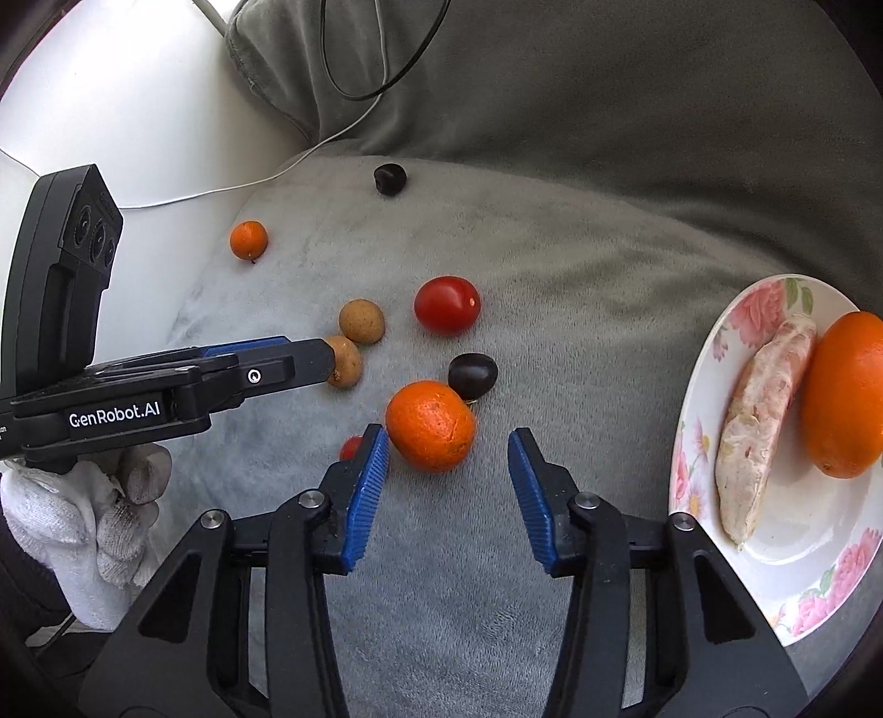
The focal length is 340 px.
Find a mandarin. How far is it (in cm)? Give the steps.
Location: (431, 426)
Edge pixels: (399, 390), (461, 462)
Span in pixels = √((461 − 399)² + (462 − 390)²) = 95 px
Actual span ≈ 4.0 cm
Depth = focal length × actual span / span in pixels = 340 × 4.0 / 95 = 14.3 cm
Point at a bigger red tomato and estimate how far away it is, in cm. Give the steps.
Location: (447, 305)
Edge pixels: (424, 328), (470, 282)
Span in pixels = √((470 − 424)² + (328 − 282)²) = 65 px
Actual span ≈ 3.3 cm
Depth = focal length × actual span / span in pixels = 340 × 3.3 / 65 = 17.3 cm
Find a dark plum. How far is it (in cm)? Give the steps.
Location: (472, 376)
Edge pixels: (456, 357), (489, 392)
Span in pixels = √((489 − 456)² + (392 − 357)²) = 48 px
Actual span ≈ 2.2 cm
Depth = focal length × actual span / span in pixels = 340 × 2.2 / 48 = 15.6 cm
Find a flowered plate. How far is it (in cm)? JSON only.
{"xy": [712, 354], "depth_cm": 10.6}
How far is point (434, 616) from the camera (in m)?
0.13
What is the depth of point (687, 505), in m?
0.09
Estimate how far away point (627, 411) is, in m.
0.14
